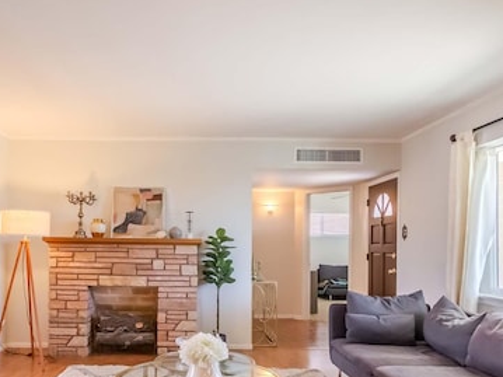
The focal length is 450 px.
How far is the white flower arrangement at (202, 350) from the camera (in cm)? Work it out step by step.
Edge pixels: (177, 351), (228, 348)
Physical size ≈ 29.9 cm
Size in pixels = √((228 - 177)² + (351 - 348)²) = 51 px
Distance = focal length × physical size / size in pixels = 450 × 29.9 / 51 = 263.8 cm
